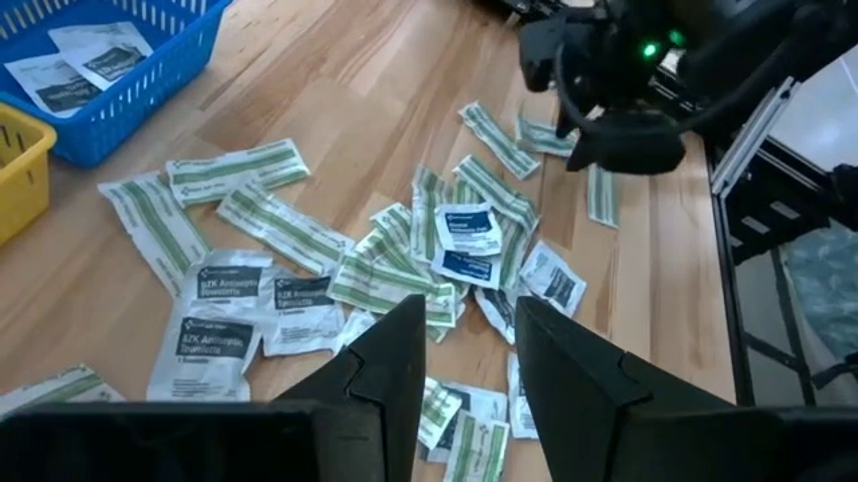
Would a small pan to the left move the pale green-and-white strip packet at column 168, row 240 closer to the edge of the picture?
No
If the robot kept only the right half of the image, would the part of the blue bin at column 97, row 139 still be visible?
No
